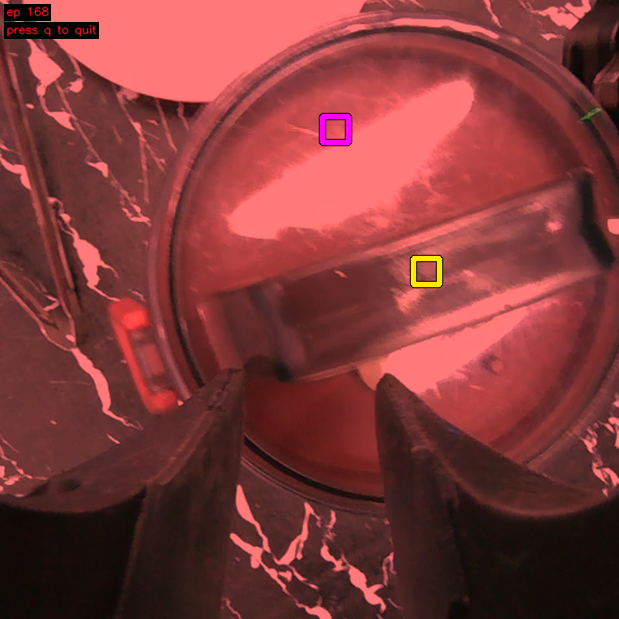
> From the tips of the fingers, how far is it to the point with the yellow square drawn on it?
43 mm.
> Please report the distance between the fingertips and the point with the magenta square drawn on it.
71 mm.
